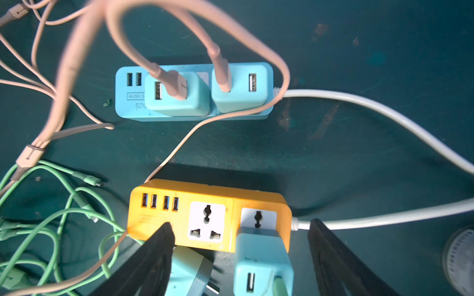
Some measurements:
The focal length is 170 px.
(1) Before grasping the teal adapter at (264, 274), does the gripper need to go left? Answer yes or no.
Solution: No
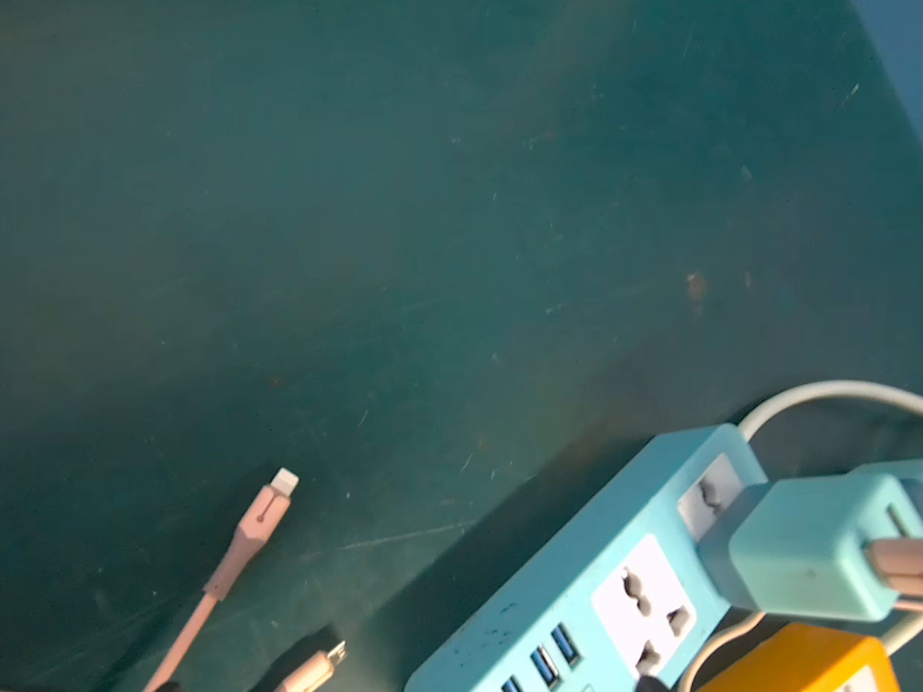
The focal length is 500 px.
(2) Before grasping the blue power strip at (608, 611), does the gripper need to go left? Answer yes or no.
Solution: No
